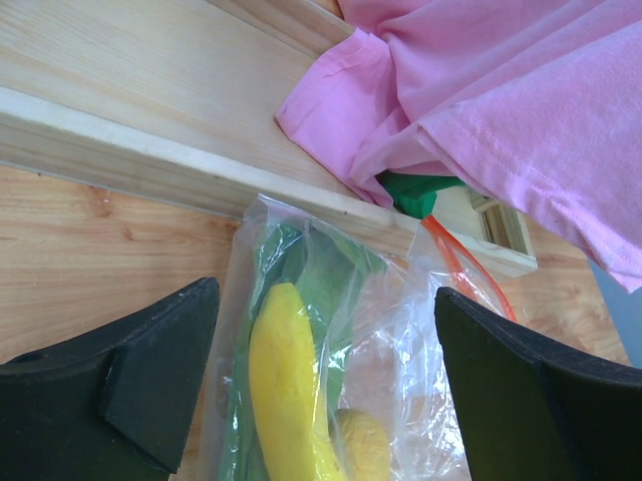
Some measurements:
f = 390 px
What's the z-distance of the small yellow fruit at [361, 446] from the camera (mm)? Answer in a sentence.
The small yellow fruit at [361, 446] lies at roughly 234 mm from the camera.
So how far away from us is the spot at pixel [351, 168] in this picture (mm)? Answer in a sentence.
The distance from the camera to the spot at pixel [351, 168] is 367 mm.
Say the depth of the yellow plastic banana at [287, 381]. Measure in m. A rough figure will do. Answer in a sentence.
The distance between the lens and the yellow plastic banana at [287, 381] is 0.18 m.
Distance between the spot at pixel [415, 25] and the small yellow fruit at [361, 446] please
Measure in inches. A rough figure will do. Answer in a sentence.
The estimated distance from the small yellow fruit at [361, 446] to the spot at pixel [415, 25] is 16 in.
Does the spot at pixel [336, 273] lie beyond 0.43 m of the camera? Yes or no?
No
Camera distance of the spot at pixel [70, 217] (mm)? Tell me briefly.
The spot at pixel [70, 217] sits 235 mm from the camera.
